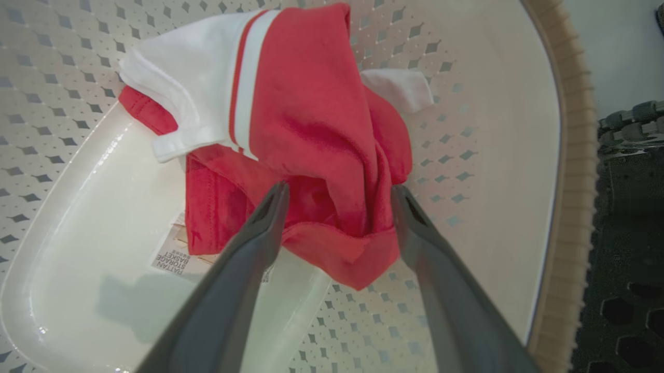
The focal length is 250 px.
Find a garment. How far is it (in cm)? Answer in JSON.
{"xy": [312, 132], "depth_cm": 11.0}
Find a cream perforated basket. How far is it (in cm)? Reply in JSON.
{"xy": [501, 184], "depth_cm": 11.5}
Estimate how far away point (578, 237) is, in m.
0.086
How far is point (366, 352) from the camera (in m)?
0.139
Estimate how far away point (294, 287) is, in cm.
19.3
